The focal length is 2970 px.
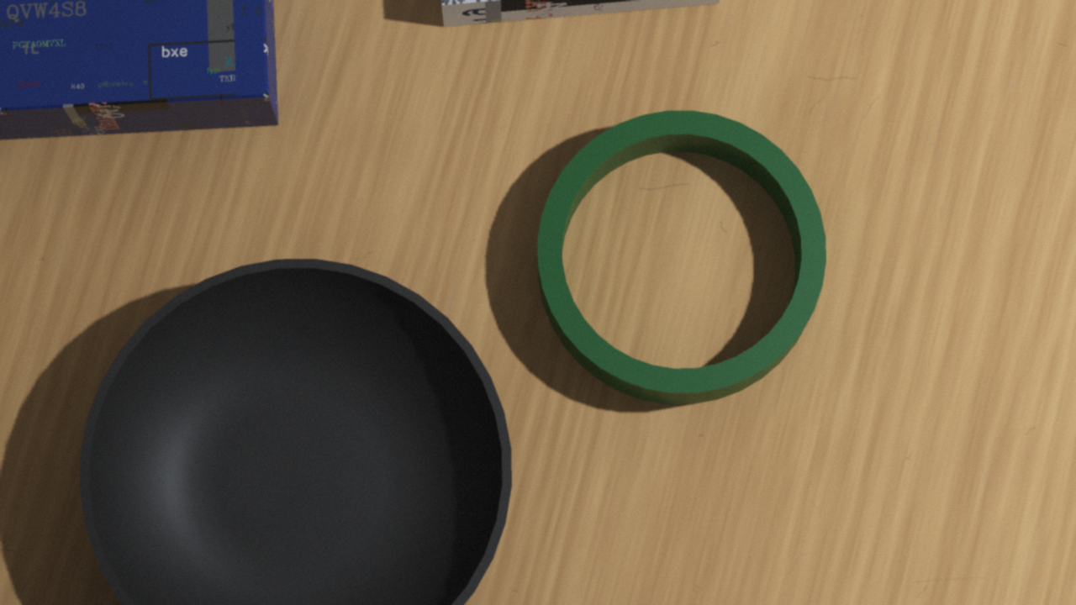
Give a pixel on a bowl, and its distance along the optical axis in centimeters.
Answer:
(296,447), 95.1 centimeters

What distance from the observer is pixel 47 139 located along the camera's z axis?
3.194 ft

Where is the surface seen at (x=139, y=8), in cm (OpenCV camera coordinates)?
(-12.6, -9.3, 94.2)

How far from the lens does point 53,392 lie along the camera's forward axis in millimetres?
958

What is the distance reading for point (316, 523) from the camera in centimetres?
94.7

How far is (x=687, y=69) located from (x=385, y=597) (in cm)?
20.0

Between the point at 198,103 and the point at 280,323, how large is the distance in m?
0.074

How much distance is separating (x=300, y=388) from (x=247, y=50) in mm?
109

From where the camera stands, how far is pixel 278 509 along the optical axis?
3.108 ft

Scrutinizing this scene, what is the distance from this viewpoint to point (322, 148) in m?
0.973

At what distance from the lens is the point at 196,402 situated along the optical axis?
951 millimetres

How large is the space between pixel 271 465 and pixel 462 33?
0.156m

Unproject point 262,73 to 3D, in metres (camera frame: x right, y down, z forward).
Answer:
(-0.087, -0.072, 0.938)

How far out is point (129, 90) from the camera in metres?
0.937

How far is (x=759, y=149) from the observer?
94.9cm
